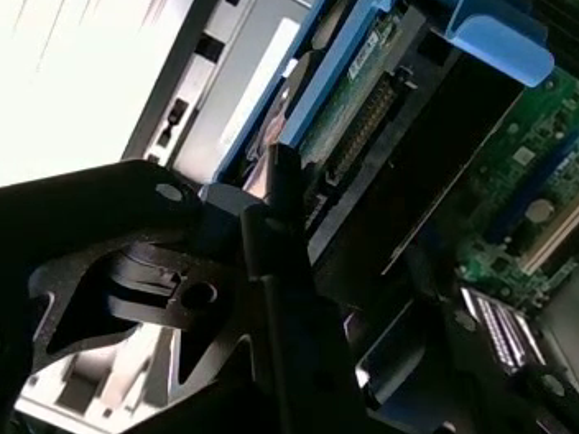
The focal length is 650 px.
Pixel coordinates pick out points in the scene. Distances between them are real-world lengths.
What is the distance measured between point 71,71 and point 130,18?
2.42 inches

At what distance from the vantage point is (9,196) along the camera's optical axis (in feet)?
0.30

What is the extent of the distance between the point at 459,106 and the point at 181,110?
21.6 centimetres

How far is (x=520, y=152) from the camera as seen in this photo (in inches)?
19.25

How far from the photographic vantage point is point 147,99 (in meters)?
0.32

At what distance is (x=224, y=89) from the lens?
1.081 ft

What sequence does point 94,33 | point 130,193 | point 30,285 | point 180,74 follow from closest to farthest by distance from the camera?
point 30,285, point 130,193, point 180,74, point 94,33

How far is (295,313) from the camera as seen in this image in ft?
0.31

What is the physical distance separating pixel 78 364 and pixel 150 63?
0.30 m

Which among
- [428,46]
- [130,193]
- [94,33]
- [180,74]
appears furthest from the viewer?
[94,33]

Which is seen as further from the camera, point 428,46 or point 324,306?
point 428,46

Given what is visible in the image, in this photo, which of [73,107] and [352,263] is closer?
[352,263]

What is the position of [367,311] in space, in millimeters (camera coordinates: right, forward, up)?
(17, 140, -21)

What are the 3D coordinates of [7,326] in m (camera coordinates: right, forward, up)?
(-0.032, 0.073, -0.012)

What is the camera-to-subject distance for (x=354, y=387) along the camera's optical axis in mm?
86

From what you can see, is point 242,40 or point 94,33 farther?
point 94,33

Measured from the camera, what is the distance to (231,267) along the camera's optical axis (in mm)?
110

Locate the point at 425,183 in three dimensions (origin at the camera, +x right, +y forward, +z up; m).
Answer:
(0.028, 0.135, 0.007)

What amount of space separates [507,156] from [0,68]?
38.4cm

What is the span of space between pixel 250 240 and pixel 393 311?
40 millimetres

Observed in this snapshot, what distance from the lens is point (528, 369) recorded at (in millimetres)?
122

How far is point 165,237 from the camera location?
103 mm
